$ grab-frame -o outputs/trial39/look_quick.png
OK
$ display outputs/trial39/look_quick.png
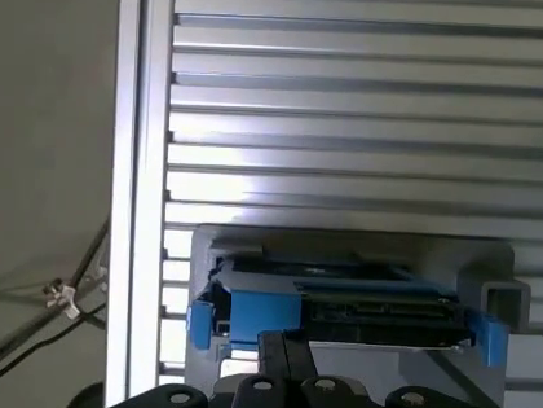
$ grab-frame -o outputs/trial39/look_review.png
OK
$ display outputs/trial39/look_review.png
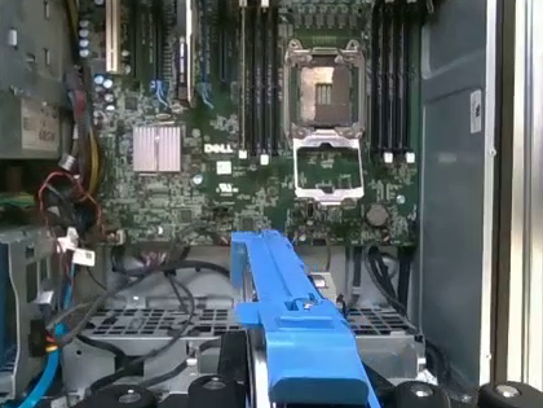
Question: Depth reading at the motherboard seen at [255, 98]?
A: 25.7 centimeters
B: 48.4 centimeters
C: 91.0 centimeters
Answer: B

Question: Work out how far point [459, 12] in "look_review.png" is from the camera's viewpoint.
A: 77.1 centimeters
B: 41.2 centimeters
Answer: B

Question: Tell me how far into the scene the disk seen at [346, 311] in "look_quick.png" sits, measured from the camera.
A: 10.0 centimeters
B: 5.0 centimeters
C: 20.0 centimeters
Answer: C

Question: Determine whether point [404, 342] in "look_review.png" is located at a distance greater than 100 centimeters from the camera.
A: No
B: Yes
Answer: A

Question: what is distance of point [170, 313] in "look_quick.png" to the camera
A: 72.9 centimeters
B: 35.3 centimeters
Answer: B

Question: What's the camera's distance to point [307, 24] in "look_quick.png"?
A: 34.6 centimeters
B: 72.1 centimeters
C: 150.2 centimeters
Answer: A

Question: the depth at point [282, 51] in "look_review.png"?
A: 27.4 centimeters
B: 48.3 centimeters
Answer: B

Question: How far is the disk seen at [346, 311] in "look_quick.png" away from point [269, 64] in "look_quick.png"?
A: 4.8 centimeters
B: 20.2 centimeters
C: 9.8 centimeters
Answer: B

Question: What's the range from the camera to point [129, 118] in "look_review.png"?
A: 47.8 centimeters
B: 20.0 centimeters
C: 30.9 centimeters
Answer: A

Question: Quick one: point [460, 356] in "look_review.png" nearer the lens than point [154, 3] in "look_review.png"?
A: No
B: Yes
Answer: B

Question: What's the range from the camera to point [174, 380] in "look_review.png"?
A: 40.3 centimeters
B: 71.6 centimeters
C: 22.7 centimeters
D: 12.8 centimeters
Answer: A

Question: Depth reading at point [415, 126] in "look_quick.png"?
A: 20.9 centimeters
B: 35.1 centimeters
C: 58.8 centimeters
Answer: B

